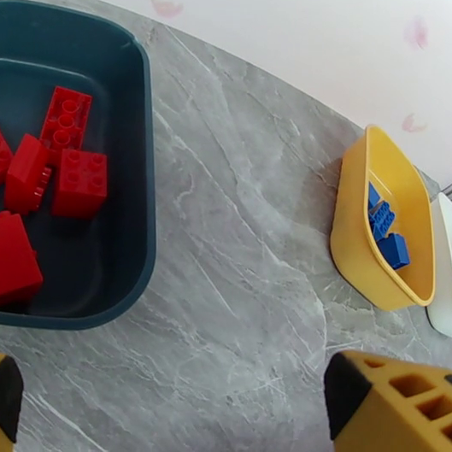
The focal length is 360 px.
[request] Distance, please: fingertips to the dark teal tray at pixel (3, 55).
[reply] about 299 mm
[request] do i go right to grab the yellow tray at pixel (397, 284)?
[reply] yes
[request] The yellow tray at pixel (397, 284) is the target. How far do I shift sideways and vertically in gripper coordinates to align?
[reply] right 228 mm / down 134 mm
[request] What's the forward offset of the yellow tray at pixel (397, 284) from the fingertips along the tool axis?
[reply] about 174 mm
